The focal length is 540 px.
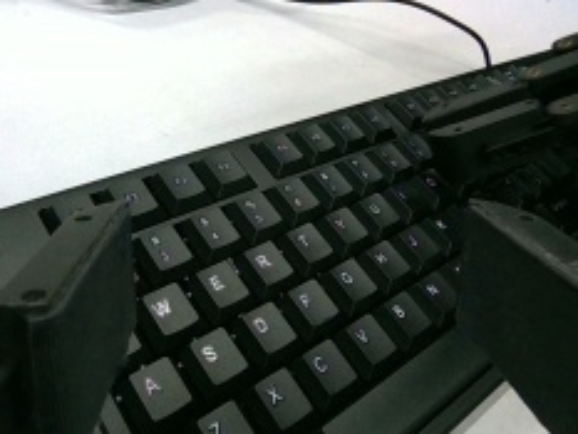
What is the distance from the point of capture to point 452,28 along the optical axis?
0.398 meters

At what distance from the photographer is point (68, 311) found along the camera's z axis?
69 mm

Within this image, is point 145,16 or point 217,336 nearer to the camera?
point 217,336

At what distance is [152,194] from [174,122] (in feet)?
0.215

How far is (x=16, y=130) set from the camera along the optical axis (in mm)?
206

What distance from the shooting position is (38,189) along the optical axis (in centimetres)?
19.2

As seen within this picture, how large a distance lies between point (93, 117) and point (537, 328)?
196mm

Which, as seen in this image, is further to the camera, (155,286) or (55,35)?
(55,35)

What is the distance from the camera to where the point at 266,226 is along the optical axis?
0.616 feet

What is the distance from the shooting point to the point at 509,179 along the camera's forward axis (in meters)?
0.260

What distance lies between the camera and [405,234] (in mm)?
210

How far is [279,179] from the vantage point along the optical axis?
0.210m

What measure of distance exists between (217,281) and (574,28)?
1.501 ft

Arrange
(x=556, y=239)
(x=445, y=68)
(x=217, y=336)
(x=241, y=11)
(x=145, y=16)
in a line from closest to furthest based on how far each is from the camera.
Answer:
1. (x=556, y=239)
2. (x=217, y=336)
3. (x=145, y=16)
4. (x=241, y=11)
5. (x=445, y=68)

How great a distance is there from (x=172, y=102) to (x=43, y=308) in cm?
19.5

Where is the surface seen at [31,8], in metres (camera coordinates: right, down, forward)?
(-0.130, -0.105, 0.258)

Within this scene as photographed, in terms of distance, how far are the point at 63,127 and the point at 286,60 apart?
5.37 inches

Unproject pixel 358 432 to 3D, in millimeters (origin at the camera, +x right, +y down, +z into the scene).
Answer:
(19, 61, 156)

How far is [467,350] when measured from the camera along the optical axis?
18.9cm

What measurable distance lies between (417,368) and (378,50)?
0.227 m

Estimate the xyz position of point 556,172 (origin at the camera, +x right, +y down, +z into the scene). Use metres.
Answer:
(0.134, -0.023, 0.278)

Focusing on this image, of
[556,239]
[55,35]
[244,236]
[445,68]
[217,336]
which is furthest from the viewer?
[445,68]

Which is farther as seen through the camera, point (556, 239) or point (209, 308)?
point (209, 308)
